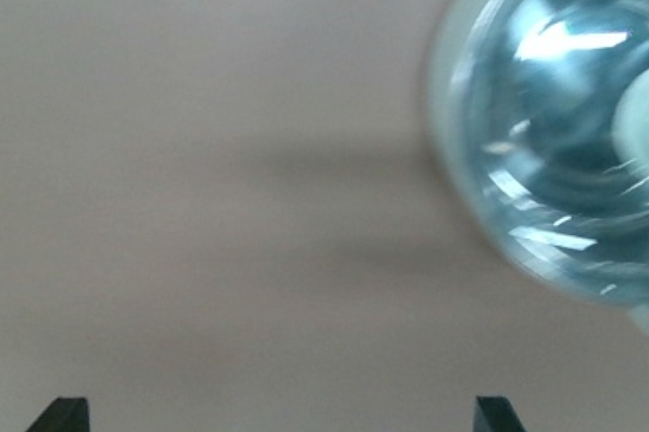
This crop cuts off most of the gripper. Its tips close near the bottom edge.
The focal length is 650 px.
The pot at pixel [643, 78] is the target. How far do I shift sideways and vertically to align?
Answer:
18.1 cm to the right / 9.3 cm up
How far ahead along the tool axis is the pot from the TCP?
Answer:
19.2 cm
